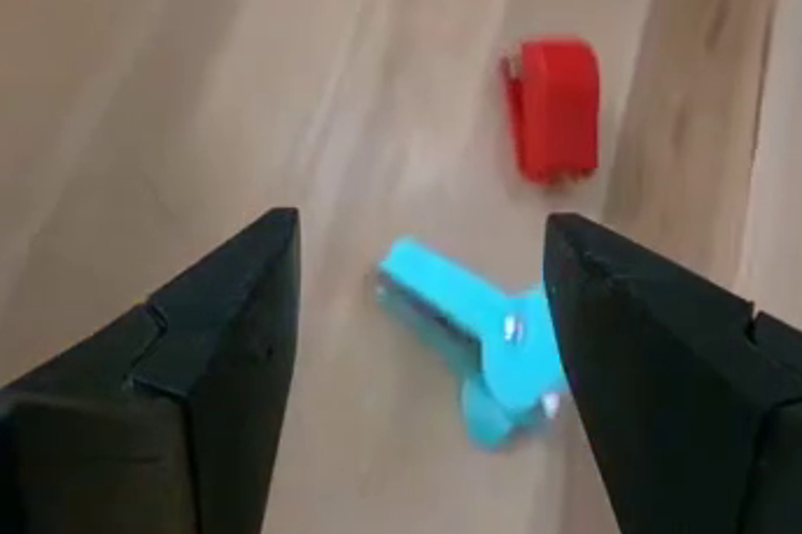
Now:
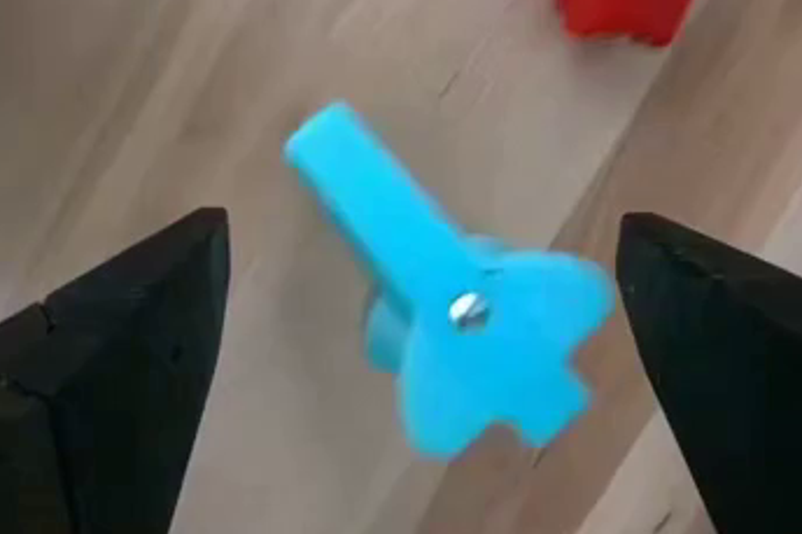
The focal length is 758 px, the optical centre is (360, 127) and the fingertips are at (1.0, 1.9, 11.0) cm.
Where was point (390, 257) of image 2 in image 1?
[457, 304]
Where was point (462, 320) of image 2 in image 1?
[513, 336]
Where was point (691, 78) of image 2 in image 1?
[627, 196]
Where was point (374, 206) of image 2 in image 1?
[441, 280]
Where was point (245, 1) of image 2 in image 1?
[336, 200]
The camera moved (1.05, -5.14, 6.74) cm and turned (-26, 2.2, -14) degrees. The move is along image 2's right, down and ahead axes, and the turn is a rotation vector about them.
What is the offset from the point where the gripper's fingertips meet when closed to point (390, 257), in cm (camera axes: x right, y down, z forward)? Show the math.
In image 1: (457, 304)
Lens distortion: small
Corrected for the turn = (457, 304) rotated by (26, -2.2, 14) degrees = (424, -28)
Parallax in y = -28 - 257 = -285 px
Pixels from centre = -28 - 127 = -155 px
Depth = (focal length × move down - pixels from centre × move ahead) / parallax = (758 × (-5.14) - (-155) × 6.74) / (-285) = (-3896.12 - (-1044.7)) / (-285) = -2851.42 / (-285) = 10.0 cm
Right of the camera = (x - centre x) × depth / focal length = (390 - 360) × 10.0 / 758 = 0.4 cm
Down from the camera = (y - centre y) × depth / focal length = (257 - 127) × 10.0 / 758 = 1.7 cm
From the fingertips = (right, down, depth) - fingertips = (0.4, 1.7, 10.0) - (1.0, 1.9, 11.0) = (-0.6, -0.2, -1.0) cm
Is that point where the fingertips would close? yes
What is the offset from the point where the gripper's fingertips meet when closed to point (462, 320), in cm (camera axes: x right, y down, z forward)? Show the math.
In image 1: (513, 336)
Lens distortion: small
Corrected for the turn = (513, 336) rotated by (26, -2.2, 14) degrees = (467, 15)
Parallax in y = 15 - 320 = -305 px
Pixels from centre = 15 - 127 = -112 px
Depth = (focal length × move down - pixels from centre × move ahead) / parallax = (758 × (-5.14) - (-112) × 6.74) / (-305) = (-3896.12 - (-754.88)) / (-305) = -3141.24 / (-305) = 10.3 cm
Right of the camera = (x - centre x) × depth / focal length = (462 - 360) × 10.3 / 758 = 1.4 cm
Down from the camera = (y - centre y) × depth / focal length = (320 - 127) × 10.3 / 758 = 2.6 cm
From the fingertips = (right, down, depth) - fingertips = (1.4, 2.6, 10.3) - (1.0, 1.9, 11.0) = (0.4, 0.7, -0.7) cm
Is that point where the fingertips would close? yes
